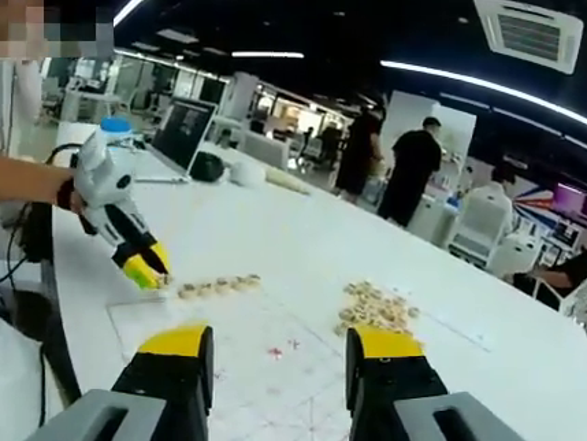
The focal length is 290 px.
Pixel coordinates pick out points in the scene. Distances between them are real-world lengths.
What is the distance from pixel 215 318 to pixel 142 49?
5.882 meters

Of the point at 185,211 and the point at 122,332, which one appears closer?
the point at 122,332

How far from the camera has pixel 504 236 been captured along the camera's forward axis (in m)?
2.139

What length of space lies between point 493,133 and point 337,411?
5846 mm

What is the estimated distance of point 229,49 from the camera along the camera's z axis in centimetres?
473.0

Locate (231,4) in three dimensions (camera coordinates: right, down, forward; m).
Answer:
(-0.833, -2.995, 3.157)

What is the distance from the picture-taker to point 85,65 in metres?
3.739

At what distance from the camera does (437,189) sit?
365.9 centimetres

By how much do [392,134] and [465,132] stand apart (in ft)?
4.398

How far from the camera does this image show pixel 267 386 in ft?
0.925

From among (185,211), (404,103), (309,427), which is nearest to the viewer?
(309,427)

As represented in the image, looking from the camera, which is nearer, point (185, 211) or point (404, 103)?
point (185, 211)

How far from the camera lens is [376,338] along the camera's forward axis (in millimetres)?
98

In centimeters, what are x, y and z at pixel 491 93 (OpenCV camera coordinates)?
(332.5, -198.0, 361.7)

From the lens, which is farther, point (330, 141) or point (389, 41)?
point (330, 141)

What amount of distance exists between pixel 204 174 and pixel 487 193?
8.017ft

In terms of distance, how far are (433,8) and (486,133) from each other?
3391mm

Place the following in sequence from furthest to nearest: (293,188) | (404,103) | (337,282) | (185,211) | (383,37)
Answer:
(404,103) > (383,37) > (293,188) > (185,211) > (337,282)

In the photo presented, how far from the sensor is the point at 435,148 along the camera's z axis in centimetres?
269.8

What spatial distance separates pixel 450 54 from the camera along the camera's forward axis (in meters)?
2.732

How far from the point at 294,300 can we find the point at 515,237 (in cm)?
291.3

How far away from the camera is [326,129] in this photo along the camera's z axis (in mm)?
4879

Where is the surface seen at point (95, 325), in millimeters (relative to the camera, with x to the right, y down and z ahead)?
(-224, 127, 261)
